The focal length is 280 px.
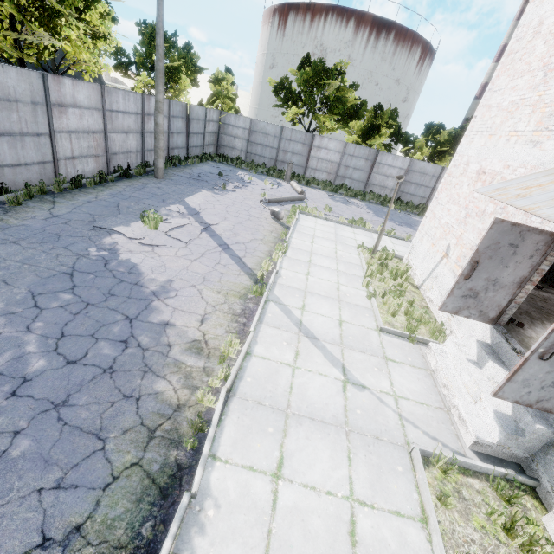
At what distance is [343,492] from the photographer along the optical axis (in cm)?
370

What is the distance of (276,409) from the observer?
4.55 metres

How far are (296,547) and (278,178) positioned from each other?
22580mm

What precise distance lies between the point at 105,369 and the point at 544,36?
1240 centimetres

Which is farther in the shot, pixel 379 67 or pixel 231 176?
pixel 379 67

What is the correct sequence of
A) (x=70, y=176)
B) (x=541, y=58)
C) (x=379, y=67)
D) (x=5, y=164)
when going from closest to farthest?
(x=541, y=58), (x=5, y=164), (x=70, y=176), (x=379, y=67)

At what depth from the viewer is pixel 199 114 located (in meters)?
21.2

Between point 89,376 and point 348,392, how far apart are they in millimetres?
4390

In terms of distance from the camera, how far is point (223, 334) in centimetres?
578

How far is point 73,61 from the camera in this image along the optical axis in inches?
687

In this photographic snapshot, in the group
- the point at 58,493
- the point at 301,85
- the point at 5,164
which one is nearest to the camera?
the point at 58,493

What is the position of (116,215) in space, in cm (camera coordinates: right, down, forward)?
(-553, -210, 955)

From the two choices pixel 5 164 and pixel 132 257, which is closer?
pixel 132 257

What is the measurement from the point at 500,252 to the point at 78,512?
24.8ft

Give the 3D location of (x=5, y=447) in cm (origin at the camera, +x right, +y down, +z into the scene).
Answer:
(-325, 205, 332)

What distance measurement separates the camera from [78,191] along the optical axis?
35.7ft

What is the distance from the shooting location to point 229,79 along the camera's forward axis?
24.7 meters

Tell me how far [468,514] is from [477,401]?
1.98 metres

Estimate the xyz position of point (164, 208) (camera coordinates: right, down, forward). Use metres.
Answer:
(-4.52, -2.77, 11.16)

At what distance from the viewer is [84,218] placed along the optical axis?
898cm

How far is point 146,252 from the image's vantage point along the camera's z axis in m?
7.99

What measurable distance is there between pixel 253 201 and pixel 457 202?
9.65 meters

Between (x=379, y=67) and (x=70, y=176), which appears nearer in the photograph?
(x=70, y=176)
